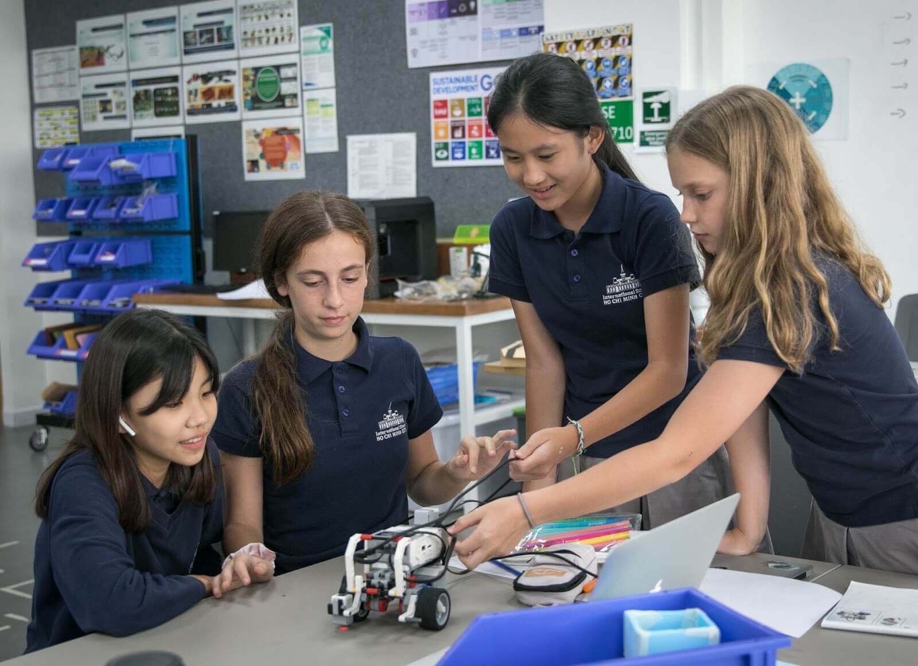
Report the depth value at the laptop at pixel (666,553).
2.25 meters

